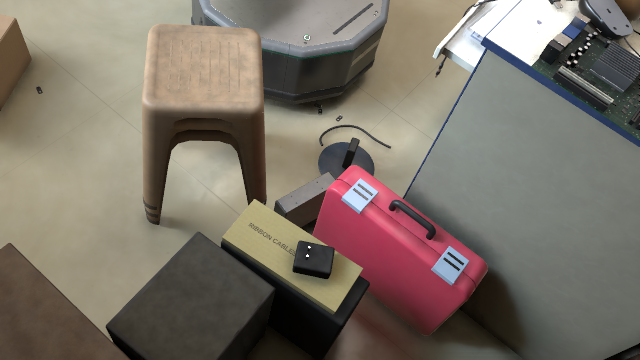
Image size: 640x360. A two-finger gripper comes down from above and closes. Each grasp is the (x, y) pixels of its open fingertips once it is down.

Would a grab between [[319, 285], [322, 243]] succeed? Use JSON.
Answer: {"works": true}

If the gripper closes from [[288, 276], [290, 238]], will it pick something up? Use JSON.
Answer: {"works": false, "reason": "slips"}

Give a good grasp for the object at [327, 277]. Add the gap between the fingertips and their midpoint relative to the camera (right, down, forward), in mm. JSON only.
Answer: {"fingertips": [[309, 278], [316, 242]], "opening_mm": 80, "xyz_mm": [-13, 158, 1118]}

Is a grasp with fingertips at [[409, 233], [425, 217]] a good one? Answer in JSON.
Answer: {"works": true}

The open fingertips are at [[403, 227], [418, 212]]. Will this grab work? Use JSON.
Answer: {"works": true}

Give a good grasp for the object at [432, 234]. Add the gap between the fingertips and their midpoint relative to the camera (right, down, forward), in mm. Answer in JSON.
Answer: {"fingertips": [[413, 236], [416, 208]], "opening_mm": 68, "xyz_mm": [203, 91, 1206]}

